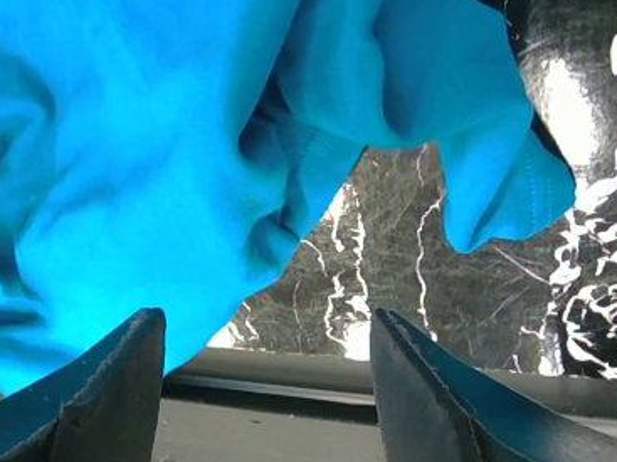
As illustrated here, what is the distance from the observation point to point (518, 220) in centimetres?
21.6

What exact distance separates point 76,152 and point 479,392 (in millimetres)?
197

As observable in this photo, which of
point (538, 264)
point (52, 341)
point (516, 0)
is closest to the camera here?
point (516, 0)

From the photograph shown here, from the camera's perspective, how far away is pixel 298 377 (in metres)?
0.348

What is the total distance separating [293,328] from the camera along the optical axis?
32.8cm

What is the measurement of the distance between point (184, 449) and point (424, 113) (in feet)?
1.015

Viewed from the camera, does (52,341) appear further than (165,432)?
No

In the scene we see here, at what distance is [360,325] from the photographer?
0.312m

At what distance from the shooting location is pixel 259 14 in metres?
0.162

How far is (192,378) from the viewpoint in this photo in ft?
1.247

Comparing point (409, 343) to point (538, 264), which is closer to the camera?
point (409, 343)

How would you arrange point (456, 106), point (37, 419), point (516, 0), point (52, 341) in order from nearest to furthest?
point (37, 419), point (456, 106), point (516, 0), point (52, 341)

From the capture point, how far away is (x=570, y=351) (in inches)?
11.09

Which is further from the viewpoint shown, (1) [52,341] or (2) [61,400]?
(1) [52,341]

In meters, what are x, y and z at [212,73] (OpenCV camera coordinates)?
(-0.025, -0.041, 0.169)

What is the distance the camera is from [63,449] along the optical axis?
7.8 cm

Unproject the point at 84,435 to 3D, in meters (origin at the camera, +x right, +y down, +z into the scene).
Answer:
(-0.030, 0.028, 0.086)

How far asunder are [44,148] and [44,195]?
2.0 centimetres

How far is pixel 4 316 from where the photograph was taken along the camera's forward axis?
1.086 feet

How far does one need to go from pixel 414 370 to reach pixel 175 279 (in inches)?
6.05

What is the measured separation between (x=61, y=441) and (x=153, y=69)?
129 mm

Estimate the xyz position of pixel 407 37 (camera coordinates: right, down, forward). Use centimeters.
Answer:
(2.5, -4.9, 17.0)

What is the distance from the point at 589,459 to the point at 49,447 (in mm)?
59
